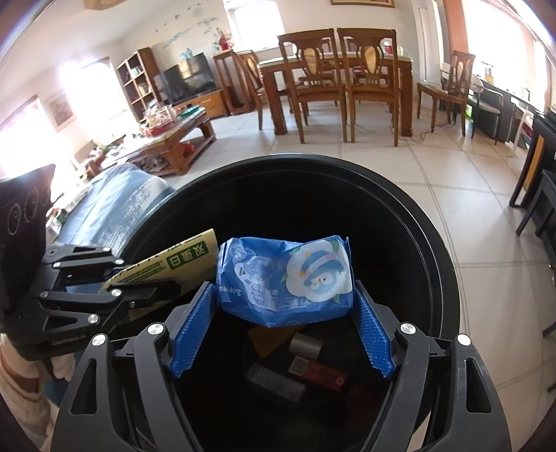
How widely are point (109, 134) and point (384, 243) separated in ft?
14.27

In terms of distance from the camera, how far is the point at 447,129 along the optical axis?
5.356 ft

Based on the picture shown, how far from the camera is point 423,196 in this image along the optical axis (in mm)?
1112

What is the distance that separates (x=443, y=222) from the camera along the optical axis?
3.156ft

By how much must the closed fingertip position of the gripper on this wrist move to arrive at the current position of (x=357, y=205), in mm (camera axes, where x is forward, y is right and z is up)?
(47, 67, 61)

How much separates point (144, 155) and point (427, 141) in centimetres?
271.8

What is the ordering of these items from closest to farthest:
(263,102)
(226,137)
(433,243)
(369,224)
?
(433,243), (369,224), (226,137), (263,102)

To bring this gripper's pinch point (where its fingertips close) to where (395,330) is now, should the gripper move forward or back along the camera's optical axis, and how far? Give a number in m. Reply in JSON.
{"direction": "back", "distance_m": 0.059}

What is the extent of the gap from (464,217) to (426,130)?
1.26 meters

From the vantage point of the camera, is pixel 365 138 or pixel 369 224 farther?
pixel 365 138

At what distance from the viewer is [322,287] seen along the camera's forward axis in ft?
0.35

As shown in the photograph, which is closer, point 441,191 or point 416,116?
point 441,191

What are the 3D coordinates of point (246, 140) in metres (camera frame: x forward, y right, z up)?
(2.081, -0.340, 0.974)

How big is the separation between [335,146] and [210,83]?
2.49 m

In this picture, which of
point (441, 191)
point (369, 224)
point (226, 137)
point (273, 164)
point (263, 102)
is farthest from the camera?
point (263, 102)

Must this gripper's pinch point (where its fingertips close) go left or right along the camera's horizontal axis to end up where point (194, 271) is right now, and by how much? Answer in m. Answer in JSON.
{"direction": "left", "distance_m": 0.071}

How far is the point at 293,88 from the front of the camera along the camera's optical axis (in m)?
1.42

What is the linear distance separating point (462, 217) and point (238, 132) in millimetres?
2345

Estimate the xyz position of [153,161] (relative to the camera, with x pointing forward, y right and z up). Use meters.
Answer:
(1.943, -1.367, 0.780)

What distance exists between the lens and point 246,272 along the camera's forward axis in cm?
11.4

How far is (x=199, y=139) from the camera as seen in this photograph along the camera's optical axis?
2169mm

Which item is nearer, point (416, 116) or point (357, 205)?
point (357, 205)

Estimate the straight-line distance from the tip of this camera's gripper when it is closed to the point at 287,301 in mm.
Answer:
22

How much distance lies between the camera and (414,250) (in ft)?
0.41

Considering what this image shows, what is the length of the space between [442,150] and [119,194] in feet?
7.08

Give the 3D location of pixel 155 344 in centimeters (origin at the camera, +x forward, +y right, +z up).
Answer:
(6.0, -4.5, -4.0)

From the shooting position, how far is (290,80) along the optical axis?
1369mm
